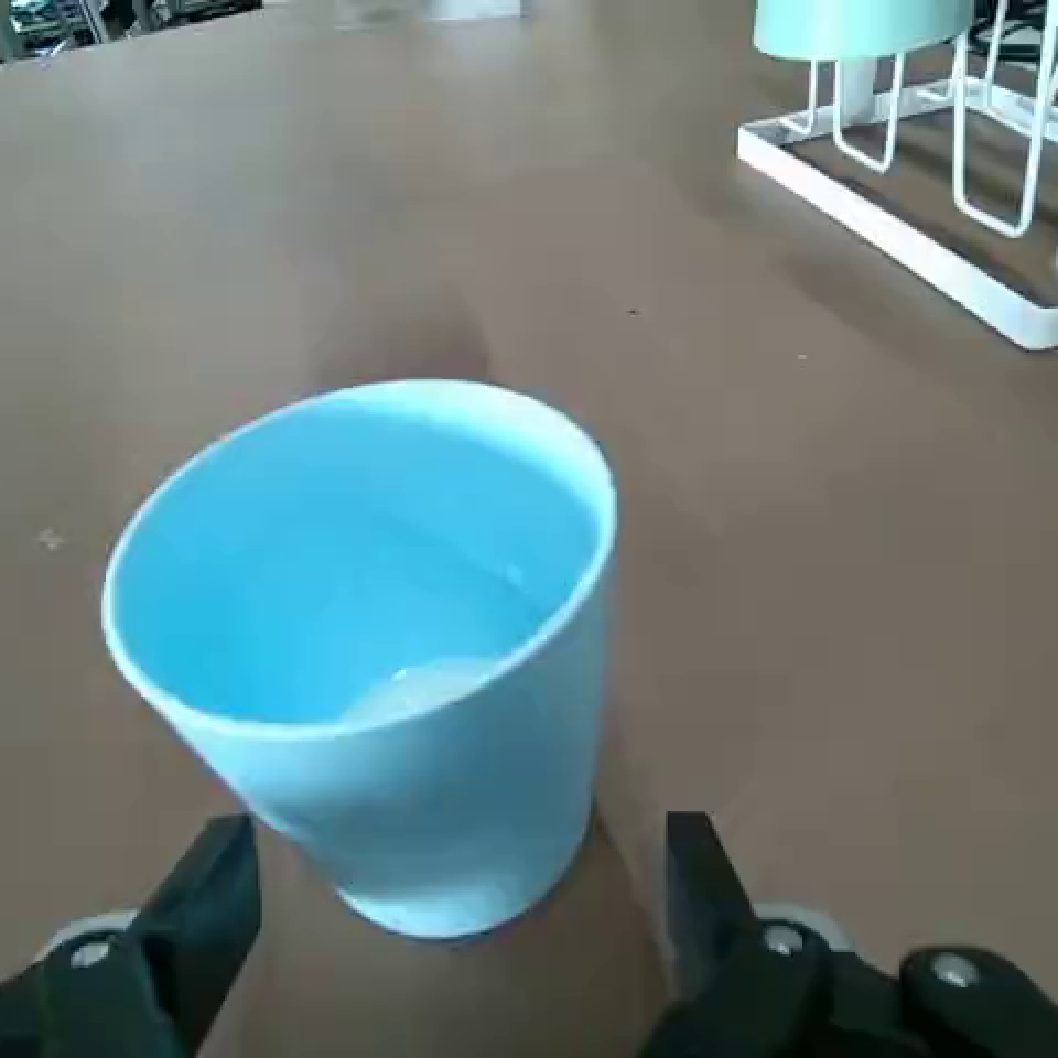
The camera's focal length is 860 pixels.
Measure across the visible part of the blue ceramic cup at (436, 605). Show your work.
True size ≈ 7.5 cm
Endpoints: (242, 800), (596, 446)
Apparent size = √((596 - 242)² + (800 - 446)²) = 501 px
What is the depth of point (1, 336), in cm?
39.2
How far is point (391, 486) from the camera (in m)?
0.165
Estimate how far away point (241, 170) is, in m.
0.530
